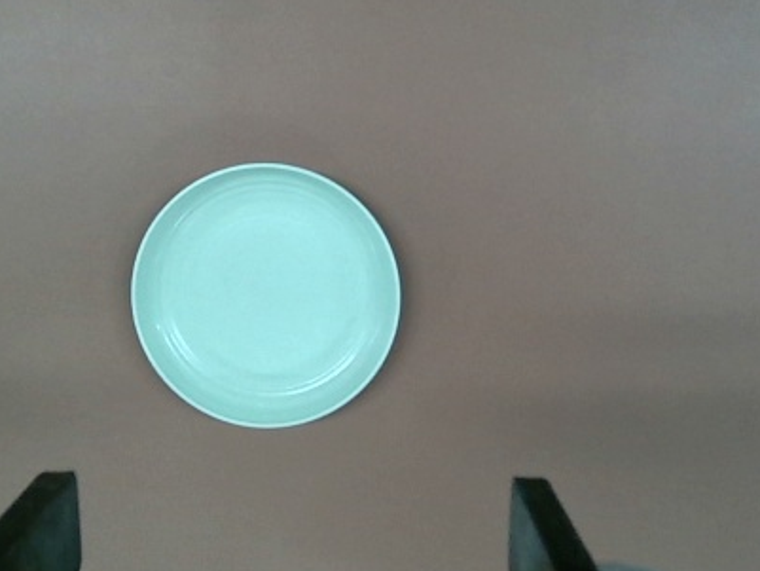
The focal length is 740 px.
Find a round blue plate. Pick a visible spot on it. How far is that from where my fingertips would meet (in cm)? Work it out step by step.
Where the fingertips would meet: at (301, 494), depth ~ 16.4 cm
Round blue plate: at (266, 279), depth ~ 55.9 cm
Ahead = object depth - fingertip depth = 55.9 - 16.4 = 39.5 cm
Right of the fingertips ~ -5.3 cm
Down from the fingertips ~ -1.9 cm
Total distance = sqrt(ahead**2 + right**2 + down**2) = sqrt(39.5**2 + (-5.3)**2 + (-1.9)**2) = 39.9 cm
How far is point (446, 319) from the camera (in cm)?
56.4
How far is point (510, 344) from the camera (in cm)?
56.5
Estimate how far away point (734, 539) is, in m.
0.577
